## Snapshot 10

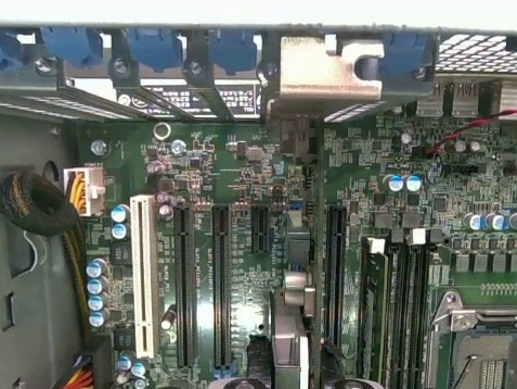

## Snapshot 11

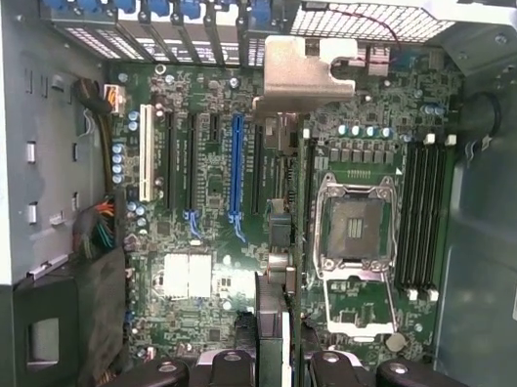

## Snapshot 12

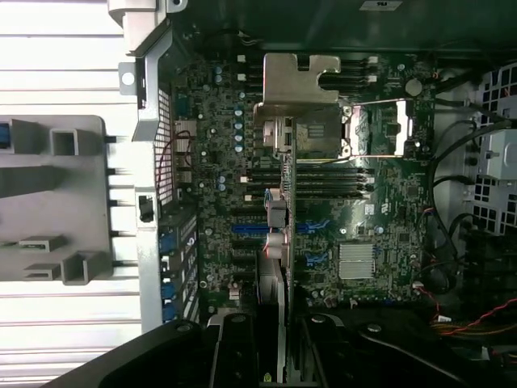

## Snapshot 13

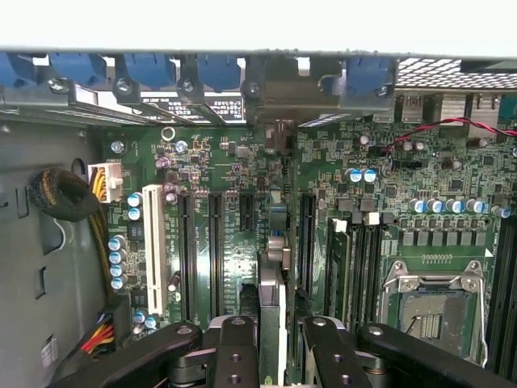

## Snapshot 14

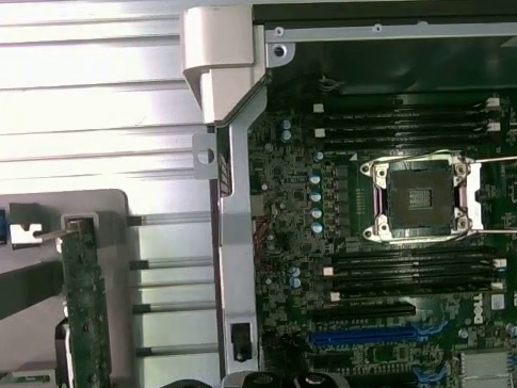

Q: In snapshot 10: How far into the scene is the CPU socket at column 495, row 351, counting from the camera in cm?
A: 23.5
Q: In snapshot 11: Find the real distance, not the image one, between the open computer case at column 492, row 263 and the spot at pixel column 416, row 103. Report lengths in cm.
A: 15.5
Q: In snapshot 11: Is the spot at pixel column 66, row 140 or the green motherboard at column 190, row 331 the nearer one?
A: spot at pixel column 66, row 140
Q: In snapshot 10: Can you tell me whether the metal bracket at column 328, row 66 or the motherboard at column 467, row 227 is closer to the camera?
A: metal bracket
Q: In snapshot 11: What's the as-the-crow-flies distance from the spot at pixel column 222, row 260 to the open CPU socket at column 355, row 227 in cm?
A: 13.1
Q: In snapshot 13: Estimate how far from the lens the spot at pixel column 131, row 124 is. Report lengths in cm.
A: 19.0
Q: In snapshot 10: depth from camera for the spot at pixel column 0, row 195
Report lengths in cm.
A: 16.8
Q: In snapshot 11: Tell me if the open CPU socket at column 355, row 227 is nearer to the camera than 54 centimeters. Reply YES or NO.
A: YES
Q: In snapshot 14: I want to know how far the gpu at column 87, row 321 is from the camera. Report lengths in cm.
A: 31.4
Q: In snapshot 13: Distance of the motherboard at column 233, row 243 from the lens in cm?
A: 21.9
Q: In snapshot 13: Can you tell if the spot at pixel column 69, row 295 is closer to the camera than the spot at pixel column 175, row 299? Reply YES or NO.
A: YES
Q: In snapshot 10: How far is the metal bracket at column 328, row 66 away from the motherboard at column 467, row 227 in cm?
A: 15.8
